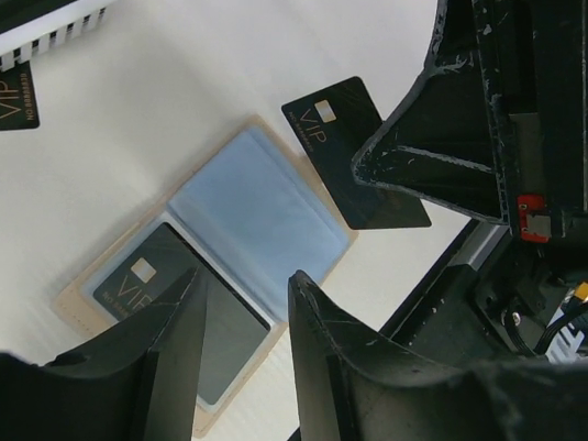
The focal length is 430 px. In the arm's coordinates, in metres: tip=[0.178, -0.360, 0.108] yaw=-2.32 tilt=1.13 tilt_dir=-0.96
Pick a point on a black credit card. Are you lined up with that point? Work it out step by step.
Black credit card: at (234, 330)
Spot straight below the gripper: (180, 294)
Error right in the image ≈ 0.030 m
Error up in the image ≈ -0.019 m
Image right, in the arm's axes = (cos(yaw), sin(yaw)) = (cos(-2.32), sin(-2.32)) = (-0.681, -0.732)
Image up, in the arm's axes = (-sin(yaw), cos(yaw)) = (0.732, -0.681)
Move = error right × image right + error up × image up = 0.030 × (-0.681, -0.732) + (-0.019) × (0.732, -0.681) = (-0.034, -0.009) m
New position = tip + move = (0.178, -0.360) + (-0.034, -0.009) = (0.144, -0.369) m
Length of the move = √((-0.034)² + (-0.009)²) = 0.035 m
Lined up (within 0.02 m)? 0.035 ≥ 0.02, so no
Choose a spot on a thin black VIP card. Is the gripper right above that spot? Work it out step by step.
Thin black VIP card: at (2, 103)
Spot straight below the gripper: (180, 294)
Error right in the image ≈ -0.094 m
Error up in the image ≈ 0.091 m
Image right, in the arm's axes = (cos(yaw), sin(yaw)) = (cos(-2.32), sin(-2.32)) = (-0.681, -0.732)
Image up, in the arm's axes = (-sin(yaw), cos(yaw)) = (0.732, -0.681)
Move = error right × image right + error up × image up = -0.094 × (-0.681, -0.732) + 0.091 × (0.732, -0.681) = (0.131, 0.007) m
New position = tip + move = (0.178, -0.360) + (0.131, 0.007) = (0.309, -0.353) m
Length of the move = √(0.131² + 0.007²) = 0.131 m
Lined up (within 0.02 m)? 0.131 ≥ 0.02, so no
